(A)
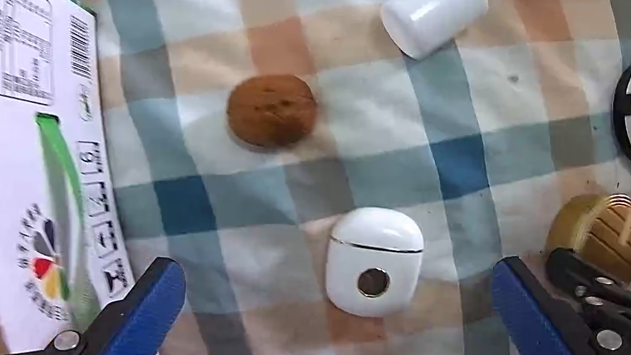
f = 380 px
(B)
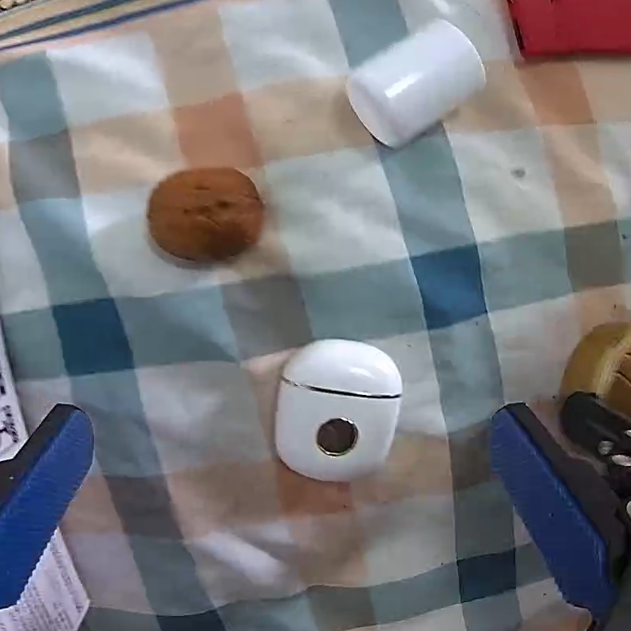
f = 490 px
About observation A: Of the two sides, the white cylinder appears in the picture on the right.
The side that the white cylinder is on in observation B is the right.
